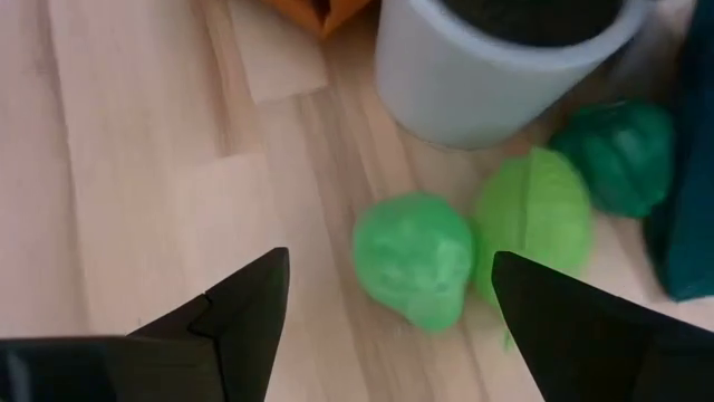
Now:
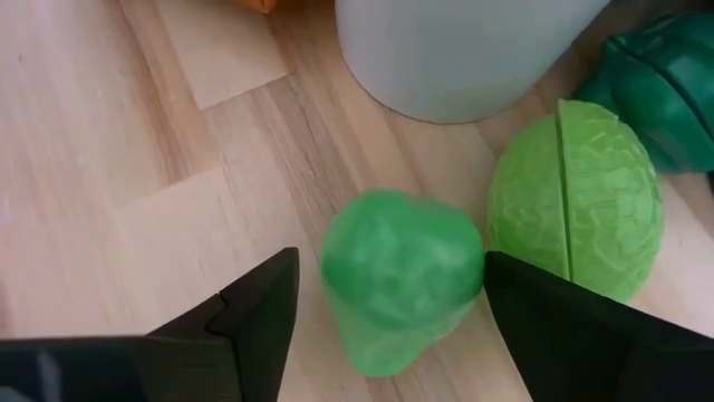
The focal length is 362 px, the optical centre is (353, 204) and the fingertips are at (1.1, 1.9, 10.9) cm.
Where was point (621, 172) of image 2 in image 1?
[565, 206]
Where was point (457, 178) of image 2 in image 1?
[449, 192]
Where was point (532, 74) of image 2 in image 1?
[519, 121]
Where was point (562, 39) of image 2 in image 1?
[545, 99]
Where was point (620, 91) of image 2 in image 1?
[581, 146]
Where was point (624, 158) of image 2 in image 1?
[568, 195]
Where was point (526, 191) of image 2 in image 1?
[496, 209]
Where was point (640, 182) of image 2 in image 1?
[577, 214]
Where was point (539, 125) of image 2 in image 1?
[513, 163]
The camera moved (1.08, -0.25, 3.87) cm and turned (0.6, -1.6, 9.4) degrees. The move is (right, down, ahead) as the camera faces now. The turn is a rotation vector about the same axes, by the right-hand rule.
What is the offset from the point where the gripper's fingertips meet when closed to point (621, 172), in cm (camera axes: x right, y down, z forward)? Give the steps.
Same point in image 1: (565, 206)
Lens distortion: small
Without the rotation = (565, 206) rotated by (-0.6, 1.6, -9.4) degrees = (576, 174)
Shift in x = 576 - 621 = -45 px
Pixels from centre = 576 - 353 = 223 px
Depth = (focal length · move right - pixels from centre · move ahead) / shift = (362 · 1.08 - 223 · 3.87) / (-45) = (390.96 - 863.01) / (-45) = -472.05 / (-45) = 10.5 cm
Right of the camera = (x - centre x) · depth / focal length = (621 - 353) · 10.5 / 362 = 7.8 cm
Down from the camera = (y - centre y) · depth / focal length = (172 - 204) · 10.5 / 362 = -0.9 cm
From the fingertips = (right, down, depth) - fingertips = (7.8, -0.9, 10.5) - (1.1, 1.9, 10.9) = (6.7, -2.8, -0.4) cm
If I closed now, would that point be between the fingertips? no
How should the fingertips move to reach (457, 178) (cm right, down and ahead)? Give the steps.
Same point in image 1: (449, 192)
Lens distortion: small
Without the rotation = (449, 192) rotated by (-0.6, 1.6, -9.4) degrees = (457, 179)
Shift in y = 179 - 178 = 1 px, too small to triangulate
Estimated depth ≈ 15.0 cm
Right of the camera = (x - centre x) · depth / focal length = (457 - 353) · 15.0 / 362 = 4.3 cm
Down from the camera = (y - centre y) · depth / focal length = (178 - 204) · 15.0 / 362 = -1.1 cm
From the fingertips = (right, down, depth) - fingertips = (4.3, -1.1, 15.0) - (1.1, 1.9, 10.9) = (3.2, -3.0, 4.1) cm
If I closed now, would that point be between the fingertips? no
